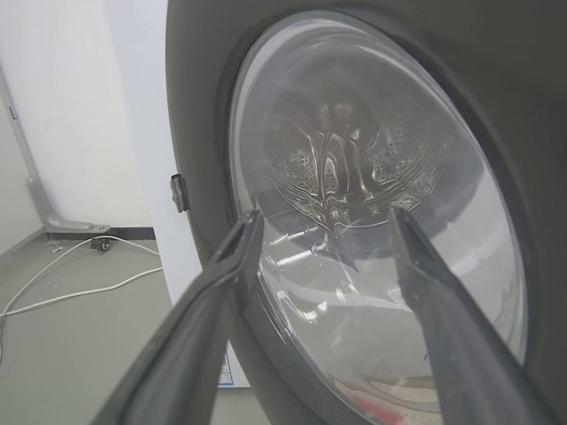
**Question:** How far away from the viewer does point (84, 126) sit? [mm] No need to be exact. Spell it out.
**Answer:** One thousand seventy millimetres

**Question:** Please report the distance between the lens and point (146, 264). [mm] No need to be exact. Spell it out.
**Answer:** One thousand one hundred twelve millimetres

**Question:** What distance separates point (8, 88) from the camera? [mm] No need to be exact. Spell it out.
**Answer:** One thousand thirty-six millimetres

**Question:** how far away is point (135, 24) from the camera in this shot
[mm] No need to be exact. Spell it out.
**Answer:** Three hundred sixty-four millimetres

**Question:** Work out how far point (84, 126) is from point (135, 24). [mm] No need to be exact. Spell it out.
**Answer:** Eight hundred forty-three millimetres

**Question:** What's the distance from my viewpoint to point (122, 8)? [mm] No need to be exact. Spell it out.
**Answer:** Three hundred fifty-eight millimetres

